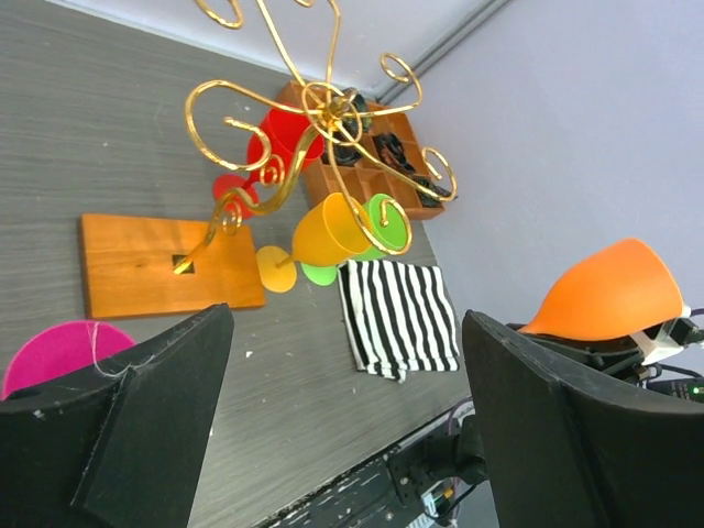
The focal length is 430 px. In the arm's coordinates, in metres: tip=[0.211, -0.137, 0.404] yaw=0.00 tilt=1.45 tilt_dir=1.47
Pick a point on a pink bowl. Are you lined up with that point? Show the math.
Pink bowl: at (59, 351)
Spot straight below the gripper: (83, 441)
Offset right in the image ≈ -0.054 m
Offset up in the image ≈ 0.048 m
Image right, in the arm's axes = (cos(yaw), sin(yaw)) = (cos(0.00), sin(0.00)) = (1.000, 0.000)
Image up, in the arm's axes = (-sin(yaw), cos(yaw)) = (0.000, 1.000)
Move = offset right × image right + offset up × image up = -0.054 × (1.000, 0.000) + 0.048 × (0.000, 1.000) = (-0.054, 0.048) m
Target = tip + move = (0.211, -0.137) + (-0.054, 0.048) = (0.157, -0.089) m
Distance to move = √((-0.054)² + 0.048²) = 0.072 m
Lined up (within 0.02 m)? 0.072 ≥ 0.02, so no
